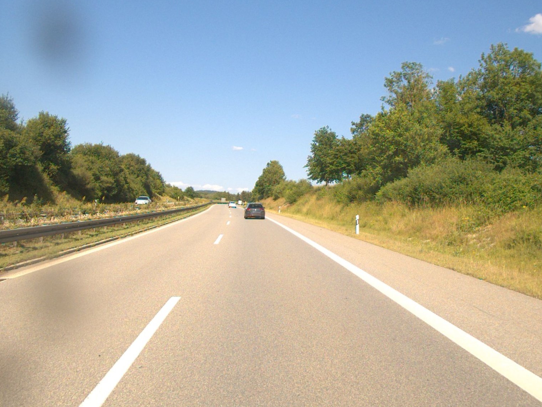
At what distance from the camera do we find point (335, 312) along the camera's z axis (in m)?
8.02

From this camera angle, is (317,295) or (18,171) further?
(18,171)

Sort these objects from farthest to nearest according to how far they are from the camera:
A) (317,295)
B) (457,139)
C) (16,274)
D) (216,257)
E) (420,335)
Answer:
(457,139) → (216,257) → (16,274) → (317,295) → (420,335)

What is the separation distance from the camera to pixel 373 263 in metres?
14.4

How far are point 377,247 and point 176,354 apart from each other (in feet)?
46.2

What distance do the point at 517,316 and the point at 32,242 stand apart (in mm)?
13776

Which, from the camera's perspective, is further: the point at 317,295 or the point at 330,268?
the point at 330,268

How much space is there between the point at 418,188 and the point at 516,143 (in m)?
27.9

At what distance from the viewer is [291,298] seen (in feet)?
30.0

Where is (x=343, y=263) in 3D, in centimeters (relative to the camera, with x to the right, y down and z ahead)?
(181, 142, 1443)

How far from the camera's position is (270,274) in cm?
1225

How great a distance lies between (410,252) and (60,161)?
68864mm

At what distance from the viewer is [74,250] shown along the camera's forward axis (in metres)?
17.2

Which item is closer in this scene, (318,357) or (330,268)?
(318,357)

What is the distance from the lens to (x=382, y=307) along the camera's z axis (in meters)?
8.44

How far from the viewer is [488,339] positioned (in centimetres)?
646

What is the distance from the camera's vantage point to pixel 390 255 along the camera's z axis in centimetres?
1682

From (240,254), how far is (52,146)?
6520 centimetres

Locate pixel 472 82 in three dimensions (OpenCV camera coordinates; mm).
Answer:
(22865, -13090, 65645)

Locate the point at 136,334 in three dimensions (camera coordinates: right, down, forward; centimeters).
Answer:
(-156, 145, 672)

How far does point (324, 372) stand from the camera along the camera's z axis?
5245 millimetres

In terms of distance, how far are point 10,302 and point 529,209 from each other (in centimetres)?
1949

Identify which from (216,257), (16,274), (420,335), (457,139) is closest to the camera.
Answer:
(420,335)
